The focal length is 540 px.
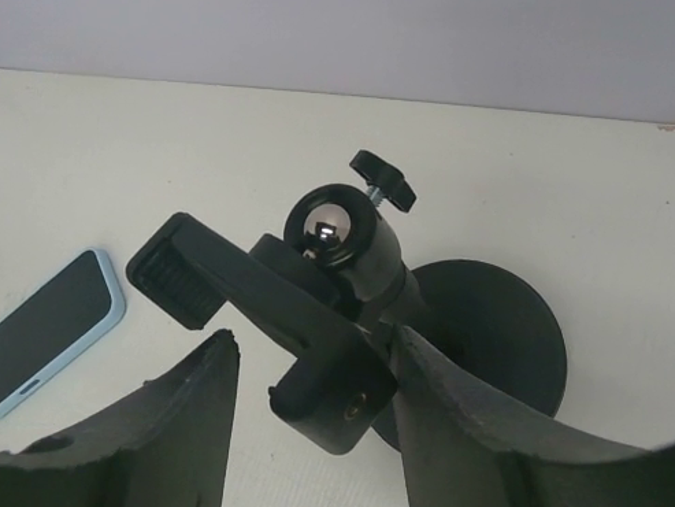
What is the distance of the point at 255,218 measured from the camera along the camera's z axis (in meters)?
0.384

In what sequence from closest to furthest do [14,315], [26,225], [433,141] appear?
1. [433,141]
2. [14,315]
3. [26,225]

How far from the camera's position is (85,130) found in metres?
0.503

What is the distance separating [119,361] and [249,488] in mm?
143

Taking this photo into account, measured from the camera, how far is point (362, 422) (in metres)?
0.124

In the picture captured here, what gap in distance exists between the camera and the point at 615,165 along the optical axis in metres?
0.303

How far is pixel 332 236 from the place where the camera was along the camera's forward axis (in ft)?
0.460

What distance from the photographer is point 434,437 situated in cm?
9.3

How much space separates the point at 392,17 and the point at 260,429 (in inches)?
9.91

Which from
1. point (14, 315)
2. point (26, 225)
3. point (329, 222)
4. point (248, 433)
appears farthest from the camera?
point (26, 225)

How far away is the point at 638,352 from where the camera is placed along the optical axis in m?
0.263

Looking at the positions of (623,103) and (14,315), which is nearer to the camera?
(623,103)

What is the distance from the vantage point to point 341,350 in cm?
11.1

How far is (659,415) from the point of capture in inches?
9.82

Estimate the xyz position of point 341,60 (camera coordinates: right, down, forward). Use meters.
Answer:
(0.002, -0.127, 0.359)

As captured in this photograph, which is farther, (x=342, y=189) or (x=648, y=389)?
(x=648, y=389)

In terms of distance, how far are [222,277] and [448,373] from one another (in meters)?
0.058

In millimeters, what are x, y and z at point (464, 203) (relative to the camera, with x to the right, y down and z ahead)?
(77, -30, 328)

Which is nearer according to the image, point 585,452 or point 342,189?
point 585,452

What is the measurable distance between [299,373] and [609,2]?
23.3cm

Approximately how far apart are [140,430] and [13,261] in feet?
1.553

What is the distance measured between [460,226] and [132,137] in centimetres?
30.9

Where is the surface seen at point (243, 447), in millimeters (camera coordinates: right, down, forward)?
(-58, 118, 319)
